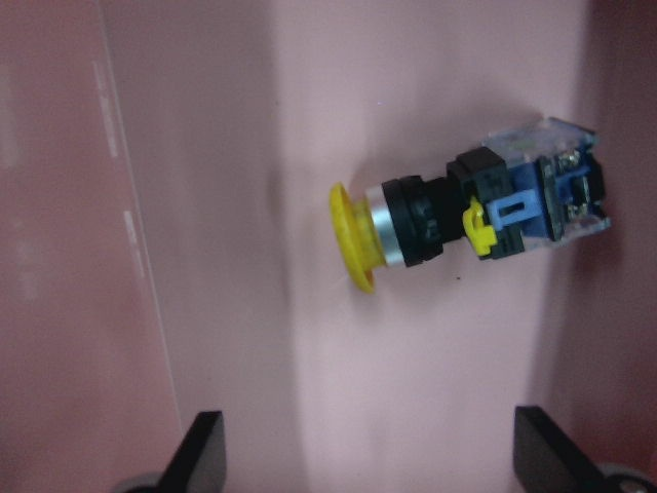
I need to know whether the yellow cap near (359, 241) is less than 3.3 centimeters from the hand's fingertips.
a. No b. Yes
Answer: a
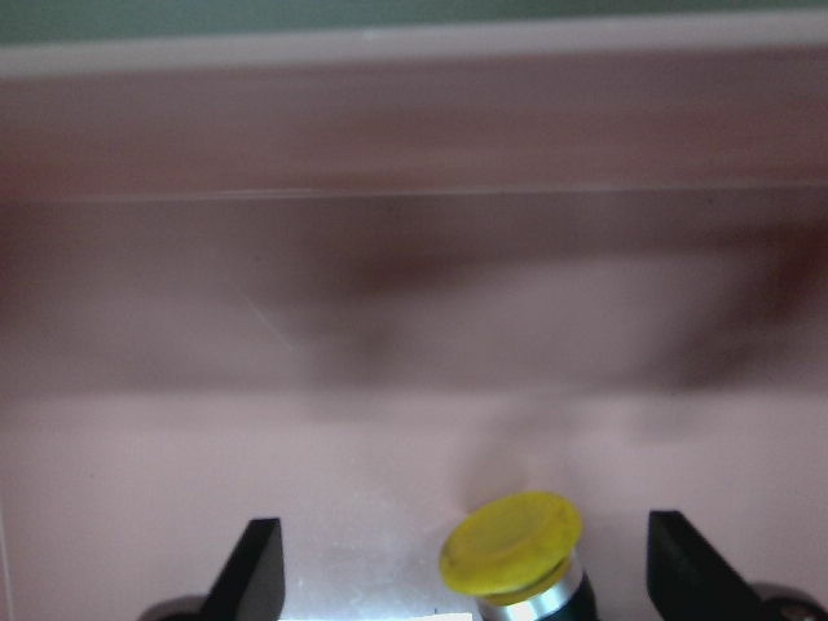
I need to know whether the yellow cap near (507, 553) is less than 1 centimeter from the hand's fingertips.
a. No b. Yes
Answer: a
